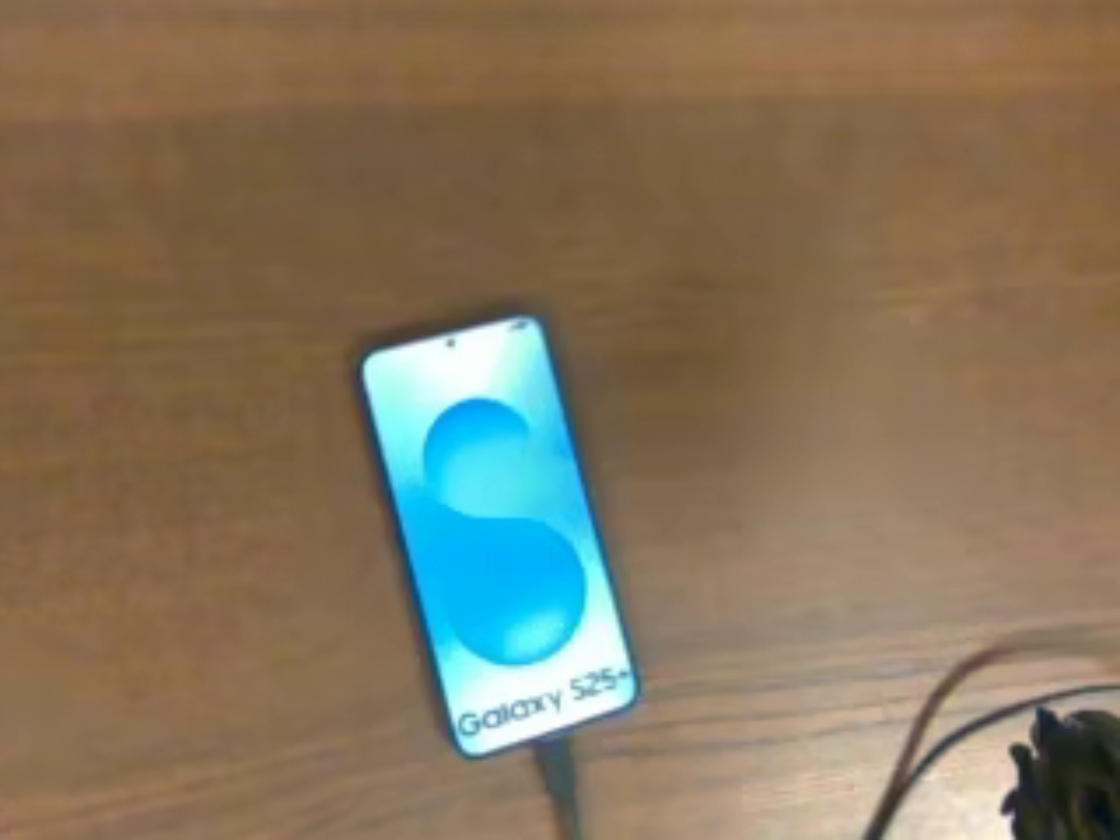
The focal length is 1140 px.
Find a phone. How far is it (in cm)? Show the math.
Pixel: (460, 390)
Edges: (445, 335), (551, 734)
Apparent size = sqrt((551 - 445)**2 + (734 - 335)**2) = 413 px
Physical size ~ 15.7 cm
Distance = focal length * physical size / apparent size = 1140 * 15.7 / 413 = 43.3 cm
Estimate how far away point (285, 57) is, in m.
0.45
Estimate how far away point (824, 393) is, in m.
0.49
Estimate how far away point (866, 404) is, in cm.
49.1
